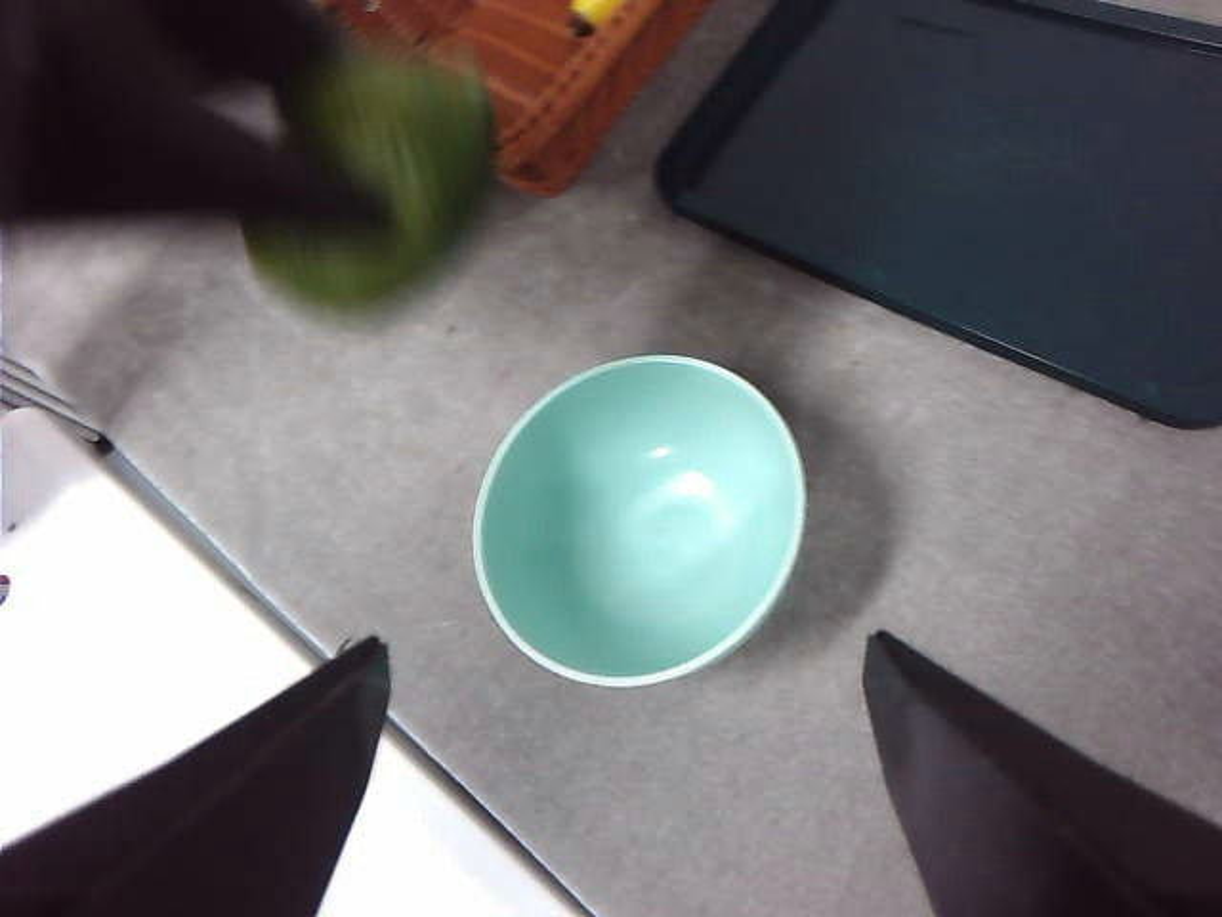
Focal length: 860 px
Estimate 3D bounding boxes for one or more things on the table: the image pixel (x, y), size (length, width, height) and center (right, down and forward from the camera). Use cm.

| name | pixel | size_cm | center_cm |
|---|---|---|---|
| mint green bowl | [644, 518] | [11.8, 11.3, 5.5] | [1.5, 2.7, 32.4] |

